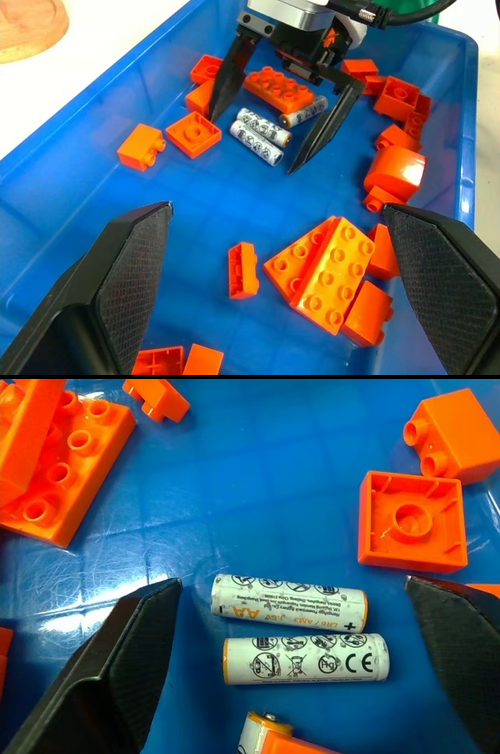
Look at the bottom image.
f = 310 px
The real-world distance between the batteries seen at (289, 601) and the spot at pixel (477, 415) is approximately 9.4 cm.
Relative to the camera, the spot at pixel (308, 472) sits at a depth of 11.9 cm.
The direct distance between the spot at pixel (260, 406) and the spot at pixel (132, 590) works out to 9.2 cm.
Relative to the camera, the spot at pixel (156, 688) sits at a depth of 7.6 cm.
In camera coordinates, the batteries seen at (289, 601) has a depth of 9.5 cm.
